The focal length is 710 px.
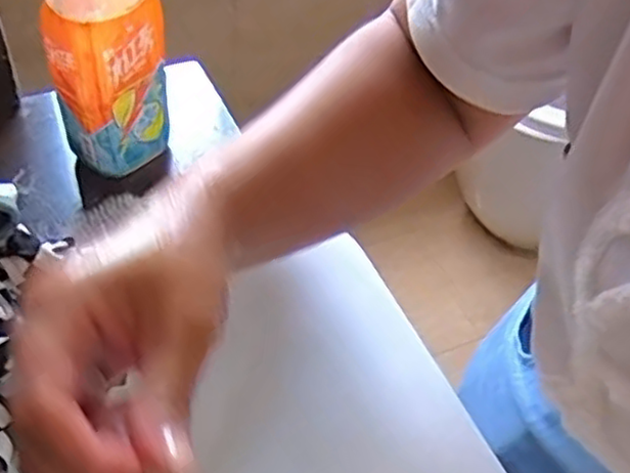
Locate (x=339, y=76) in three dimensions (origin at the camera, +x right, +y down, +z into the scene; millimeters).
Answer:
(10, -76, 360)

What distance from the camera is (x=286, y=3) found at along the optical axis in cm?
143.2

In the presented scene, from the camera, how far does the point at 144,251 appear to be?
244 mm

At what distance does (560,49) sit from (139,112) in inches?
16.80

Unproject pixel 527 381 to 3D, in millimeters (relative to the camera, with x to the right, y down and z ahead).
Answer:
(137, 96, 470)

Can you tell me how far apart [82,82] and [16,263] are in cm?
22.5

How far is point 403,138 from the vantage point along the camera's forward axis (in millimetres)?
359

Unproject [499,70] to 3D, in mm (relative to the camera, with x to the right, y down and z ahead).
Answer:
(78, -70, 323)

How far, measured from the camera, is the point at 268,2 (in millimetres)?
1395

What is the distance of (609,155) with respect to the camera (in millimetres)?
277

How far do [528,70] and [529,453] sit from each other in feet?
0.854

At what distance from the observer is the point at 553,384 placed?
317 millimetres

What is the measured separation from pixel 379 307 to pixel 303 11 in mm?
1121

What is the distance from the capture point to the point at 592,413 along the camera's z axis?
29.8 cm

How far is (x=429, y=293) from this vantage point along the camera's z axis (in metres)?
1.413

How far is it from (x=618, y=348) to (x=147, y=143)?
0.501 metres

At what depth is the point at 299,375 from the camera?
0.442 metres
